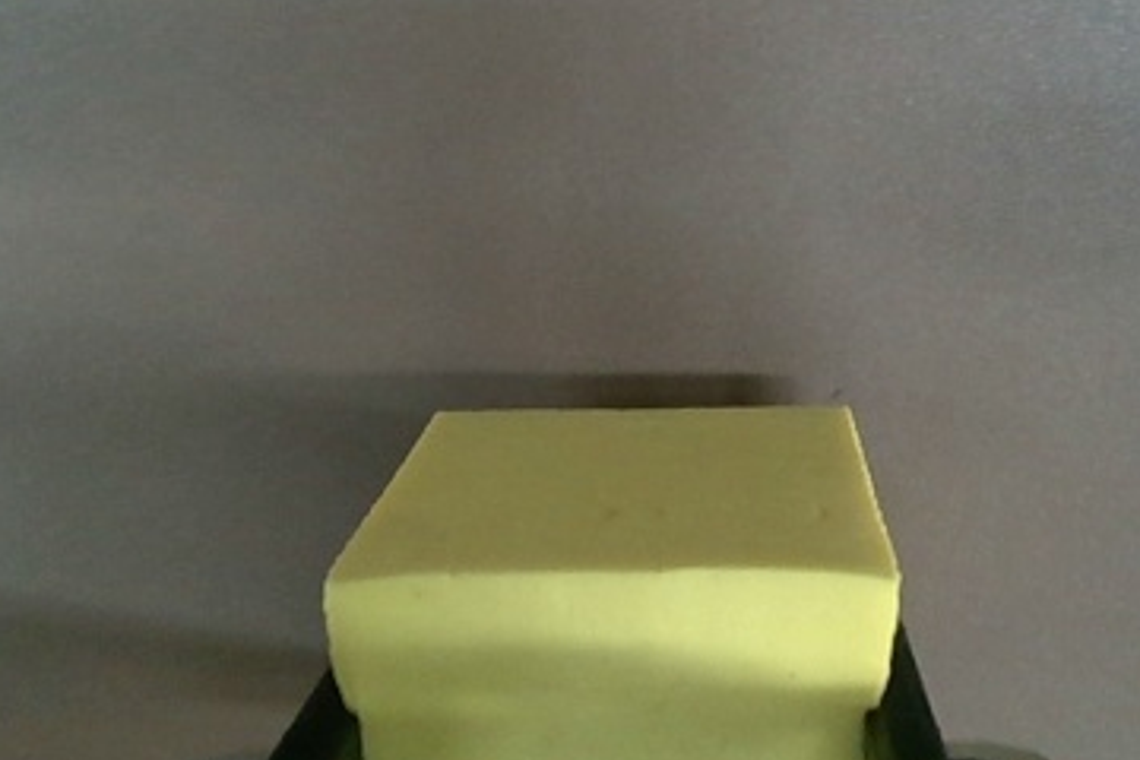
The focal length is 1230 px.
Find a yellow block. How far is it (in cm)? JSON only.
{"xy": [612, 622], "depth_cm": 12.8}
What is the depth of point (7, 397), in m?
0.21
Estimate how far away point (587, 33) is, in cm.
19.7
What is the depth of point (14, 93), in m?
0.20
